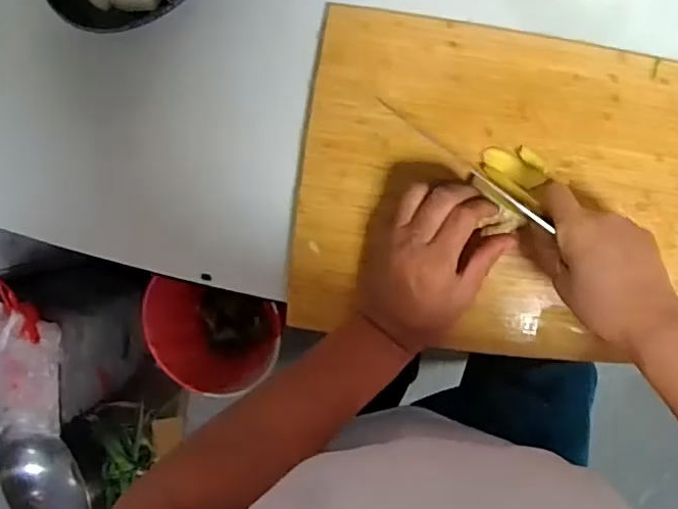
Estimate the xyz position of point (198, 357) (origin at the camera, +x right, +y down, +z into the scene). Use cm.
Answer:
(-33.0, 23.8, 141.2)

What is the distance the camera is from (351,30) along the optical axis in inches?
19.62

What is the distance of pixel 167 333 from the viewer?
1.296 m

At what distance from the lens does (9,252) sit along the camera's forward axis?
115.2cm

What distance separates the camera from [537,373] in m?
0.763

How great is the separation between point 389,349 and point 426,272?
71mm

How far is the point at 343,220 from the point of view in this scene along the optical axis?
518 millimetres

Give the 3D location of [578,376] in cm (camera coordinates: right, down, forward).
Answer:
(30.6, 16.8, 77.8)

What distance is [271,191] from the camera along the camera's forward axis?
53.8 centimetres

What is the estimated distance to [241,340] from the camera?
4.817ft

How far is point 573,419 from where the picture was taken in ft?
2.263

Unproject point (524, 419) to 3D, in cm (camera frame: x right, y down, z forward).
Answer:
(19.1, 18.3, 64.6)

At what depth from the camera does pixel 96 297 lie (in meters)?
1.150
